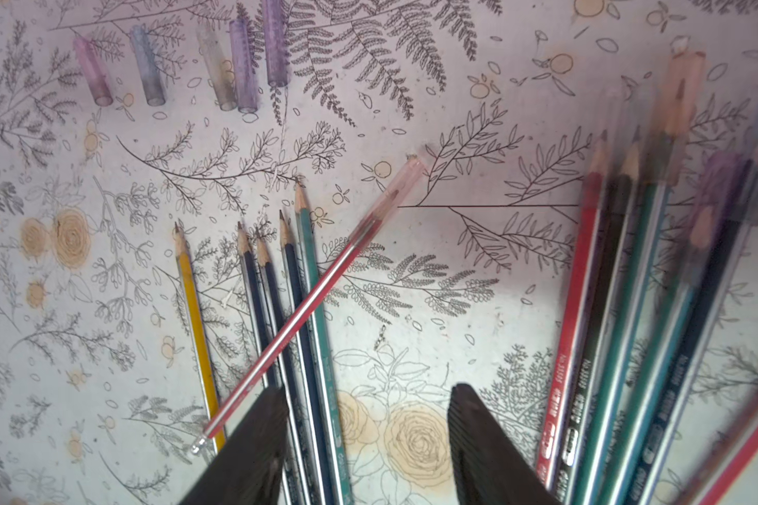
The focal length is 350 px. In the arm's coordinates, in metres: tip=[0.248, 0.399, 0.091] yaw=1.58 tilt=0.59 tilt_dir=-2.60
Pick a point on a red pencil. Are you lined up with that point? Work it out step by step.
Red pencil: at (573, 323)
Spot straight below the gripper: (418, 330)
Error right in the image ≈ 0.065 m
Error up in the image ≈ 0.010 m
Image right, in the arm's axes = (cos(yaw), sin(yaw)) = (cos(1.58), sin(1.58)) = (-0.009, 1.000)
Image up, in the arm's axes = (-sin(yaw), cos(yaw)) = (-1.000, -0.009)
Move = error right × image right + error up × image up = 0.065 × (-0.009, 1.000) + 0.010 × (-1.000, -0.009) = (-0.011, 0.065) m
Goal = tip + move = (0.248, 0.399) + (-0.011, 0.065) = (0.237, 0.464) m
Length of the move = √((-0.011)² + 0.065²) = 0.066 m
Lined up (within 0.02 m)? 0.066 ≥ 0.02, so no
